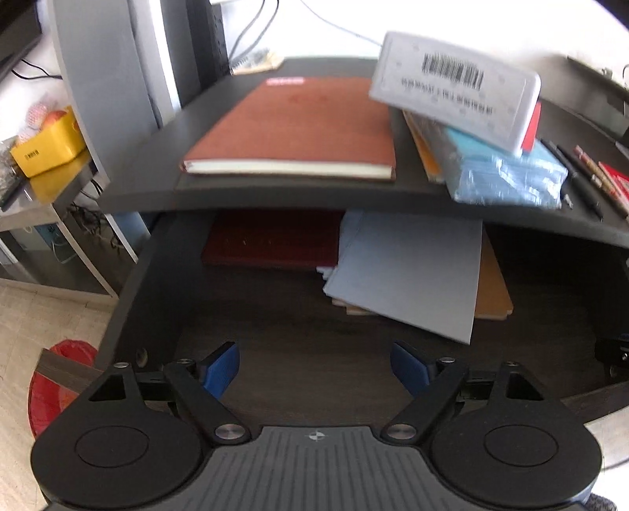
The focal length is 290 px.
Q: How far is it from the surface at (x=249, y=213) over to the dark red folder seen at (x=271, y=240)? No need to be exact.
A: 5 centimeters
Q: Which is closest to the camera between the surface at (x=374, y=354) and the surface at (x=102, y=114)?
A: the surface at (x=374, y=354)
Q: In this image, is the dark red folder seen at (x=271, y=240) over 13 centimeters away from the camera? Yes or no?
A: yes
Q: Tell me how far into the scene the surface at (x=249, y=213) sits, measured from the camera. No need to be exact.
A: 32 centimeters
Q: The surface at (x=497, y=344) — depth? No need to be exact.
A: 25 centimeters
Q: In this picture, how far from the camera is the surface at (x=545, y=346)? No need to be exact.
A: 24 centimeters
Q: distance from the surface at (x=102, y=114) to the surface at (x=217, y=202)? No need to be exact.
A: 40 centimeters
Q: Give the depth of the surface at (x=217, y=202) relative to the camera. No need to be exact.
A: 18 centimeters
